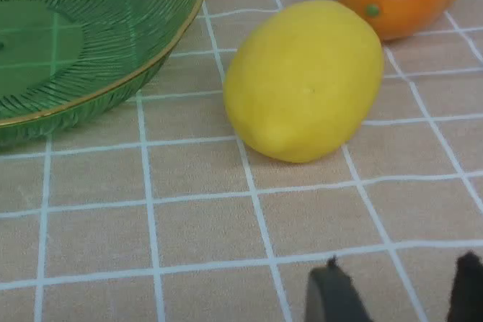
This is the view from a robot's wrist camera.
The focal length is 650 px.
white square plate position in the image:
not visible
